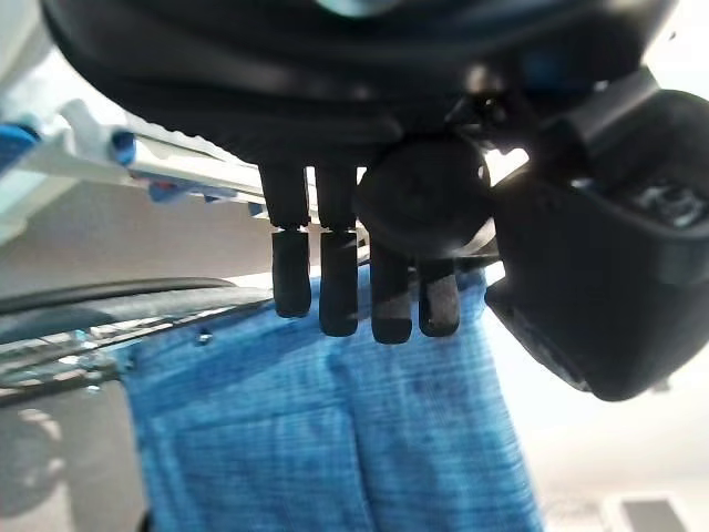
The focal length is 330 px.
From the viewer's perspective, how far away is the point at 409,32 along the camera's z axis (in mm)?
43

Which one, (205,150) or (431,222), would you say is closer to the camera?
(431,222)

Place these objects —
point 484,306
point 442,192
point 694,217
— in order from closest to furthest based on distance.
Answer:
1. point 694,217
2. point 442,192
3. point 484,306

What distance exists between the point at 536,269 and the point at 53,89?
30.6 cm

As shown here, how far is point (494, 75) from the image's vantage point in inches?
2.03

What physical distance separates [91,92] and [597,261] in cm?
29.0

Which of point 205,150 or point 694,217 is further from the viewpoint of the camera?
point 205,150

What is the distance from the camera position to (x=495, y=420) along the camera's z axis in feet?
0.79

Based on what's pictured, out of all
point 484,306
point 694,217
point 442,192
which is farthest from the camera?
point 484,306

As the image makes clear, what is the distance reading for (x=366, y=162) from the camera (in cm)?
8.3

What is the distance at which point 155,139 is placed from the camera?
217mm

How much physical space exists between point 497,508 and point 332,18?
0.29 m

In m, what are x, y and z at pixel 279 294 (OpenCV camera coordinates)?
(-0.040, 0.008, 0.147)

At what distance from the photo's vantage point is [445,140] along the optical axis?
72 mm

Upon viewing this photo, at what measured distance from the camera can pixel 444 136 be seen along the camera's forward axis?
72 millimetres

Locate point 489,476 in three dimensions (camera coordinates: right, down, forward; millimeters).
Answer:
(84, 142, 240)

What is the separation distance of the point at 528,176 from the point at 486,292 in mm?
36

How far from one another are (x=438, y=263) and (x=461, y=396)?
155 millimetres

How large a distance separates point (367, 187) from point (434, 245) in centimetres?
2.2

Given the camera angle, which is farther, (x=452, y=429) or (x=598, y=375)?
(x=452, y=429)

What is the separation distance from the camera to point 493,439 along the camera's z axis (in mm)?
239

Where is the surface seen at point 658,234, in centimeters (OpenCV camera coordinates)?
(4.1, -0.6, 4.8)

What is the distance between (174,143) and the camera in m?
0.21
